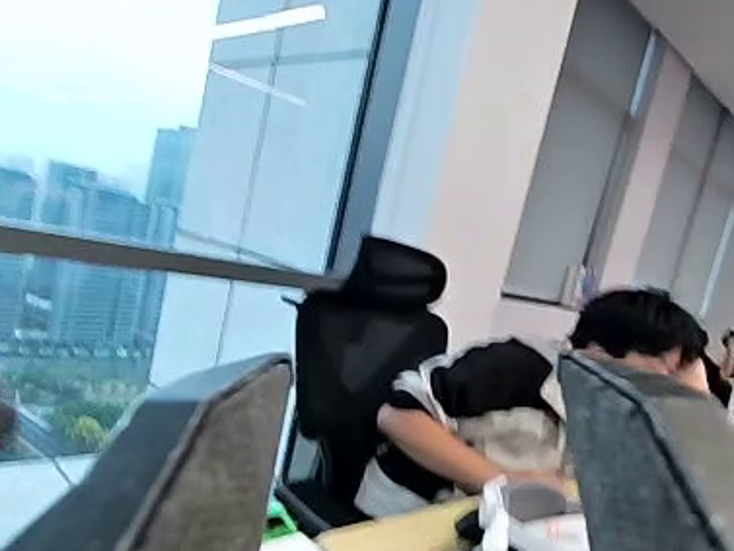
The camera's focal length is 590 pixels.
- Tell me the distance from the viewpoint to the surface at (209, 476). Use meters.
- 0.071 m
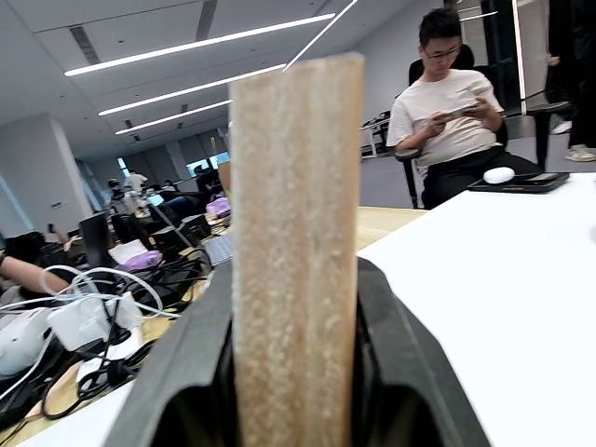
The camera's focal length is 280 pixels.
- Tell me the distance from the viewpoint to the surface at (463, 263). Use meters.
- 0.401 m
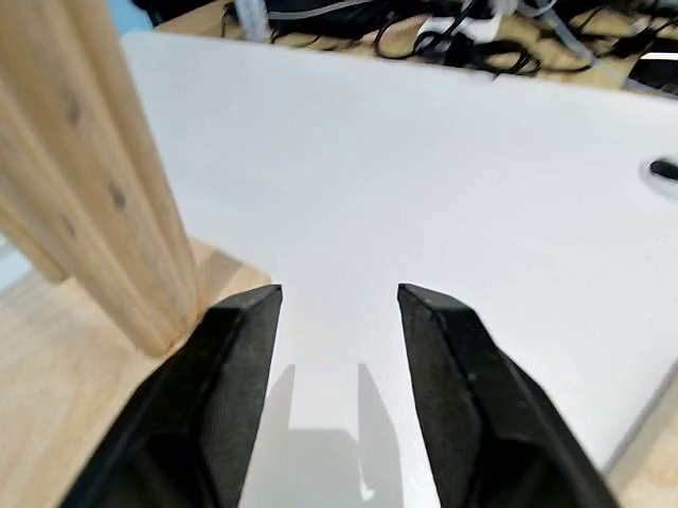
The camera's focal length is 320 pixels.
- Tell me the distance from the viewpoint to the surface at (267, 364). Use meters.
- 0.090 m
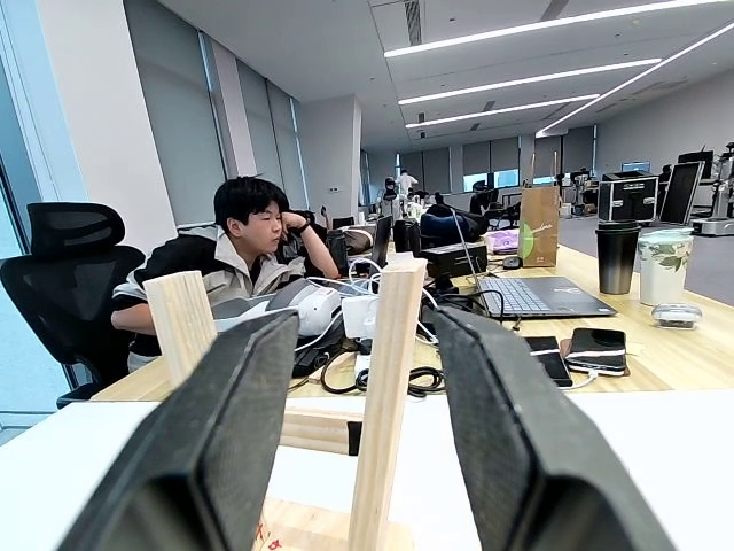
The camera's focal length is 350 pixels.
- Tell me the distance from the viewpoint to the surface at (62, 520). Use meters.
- 0.345 m
